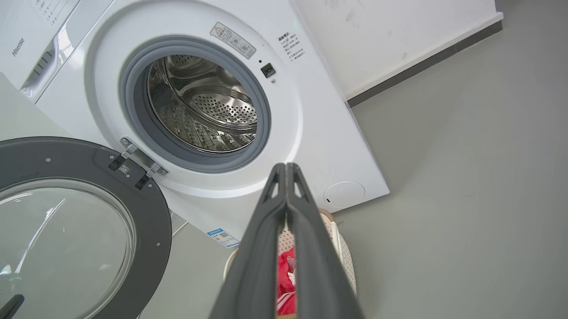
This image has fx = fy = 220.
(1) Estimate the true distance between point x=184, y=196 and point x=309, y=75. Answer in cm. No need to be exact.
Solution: 50 cm
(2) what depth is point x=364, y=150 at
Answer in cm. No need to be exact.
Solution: 52 cm
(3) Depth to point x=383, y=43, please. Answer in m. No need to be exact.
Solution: 0.91 m
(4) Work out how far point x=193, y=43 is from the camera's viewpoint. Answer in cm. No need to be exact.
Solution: 41 cm
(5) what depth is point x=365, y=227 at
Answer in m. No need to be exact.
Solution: 0.62 m
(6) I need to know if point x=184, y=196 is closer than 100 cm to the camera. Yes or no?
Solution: yes
